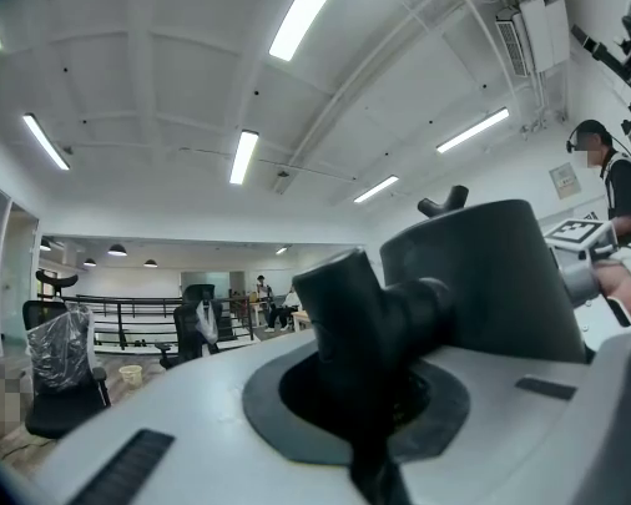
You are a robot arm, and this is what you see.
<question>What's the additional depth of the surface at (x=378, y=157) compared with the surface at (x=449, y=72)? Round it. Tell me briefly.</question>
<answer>It's 2.0 metres farther away.</answer>
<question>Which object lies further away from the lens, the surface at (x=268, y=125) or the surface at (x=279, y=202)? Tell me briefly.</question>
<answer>It would be the surface at (x=279, y=202).</answer>
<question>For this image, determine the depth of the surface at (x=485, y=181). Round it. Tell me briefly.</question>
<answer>About 2.6 metres from the camera.</answer>
